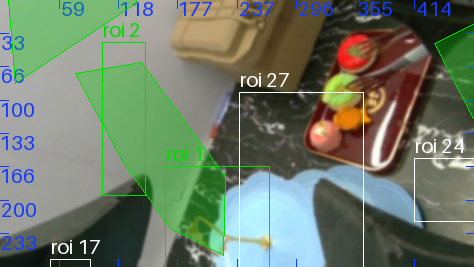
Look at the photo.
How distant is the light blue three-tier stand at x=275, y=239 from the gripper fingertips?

roughly 9.3 in

